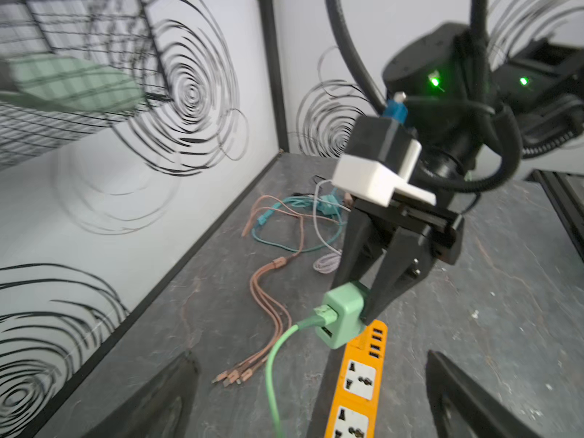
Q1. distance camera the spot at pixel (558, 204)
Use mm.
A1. I'd estimate 496 millimetres.

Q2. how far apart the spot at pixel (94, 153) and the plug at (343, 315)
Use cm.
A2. Roughly 41.5 centimetres in a straight line.

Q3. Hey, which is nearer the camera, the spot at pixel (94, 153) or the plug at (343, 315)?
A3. The plug at (343, 315) is in front.

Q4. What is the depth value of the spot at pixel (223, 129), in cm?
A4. 61.0 centimetres from the camera.

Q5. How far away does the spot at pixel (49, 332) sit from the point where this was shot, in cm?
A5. 36.9 centimetres or so.

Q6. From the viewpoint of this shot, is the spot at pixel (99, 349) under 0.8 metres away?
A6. yep

